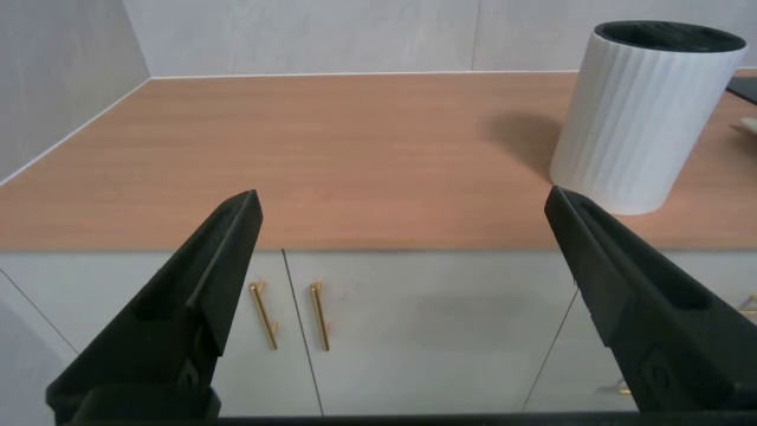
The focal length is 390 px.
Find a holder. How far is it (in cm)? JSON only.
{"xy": [651, 113], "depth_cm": 40.9}
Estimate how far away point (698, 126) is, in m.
0.421
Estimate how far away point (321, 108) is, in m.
0.786
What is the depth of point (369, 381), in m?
0.730
